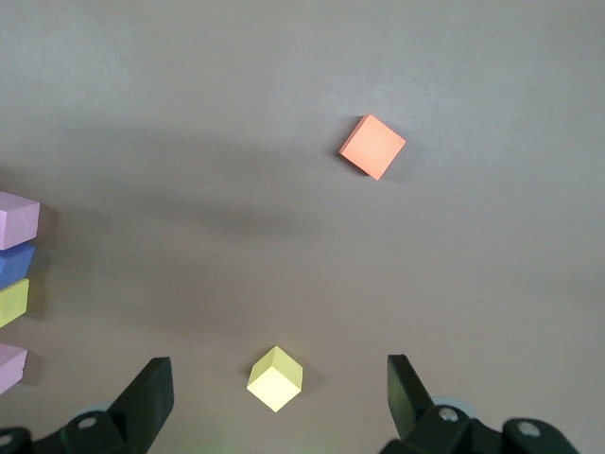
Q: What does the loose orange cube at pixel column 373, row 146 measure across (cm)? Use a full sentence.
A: The physical width of the loose orange cube at pixel column 373, row 146 comes out to 6.4 centimeters.
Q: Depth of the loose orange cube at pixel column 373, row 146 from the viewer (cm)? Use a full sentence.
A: From the viewpoint of this photo, the loose orange cube at pixel column 373, row 146 is 47.1 centimeters away.
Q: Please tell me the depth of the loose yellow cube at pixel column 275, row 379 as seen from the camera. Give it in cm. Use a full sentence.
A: The depth of the loose yellow cube at pixel column 275, row 379 is 56.5 centimeters.
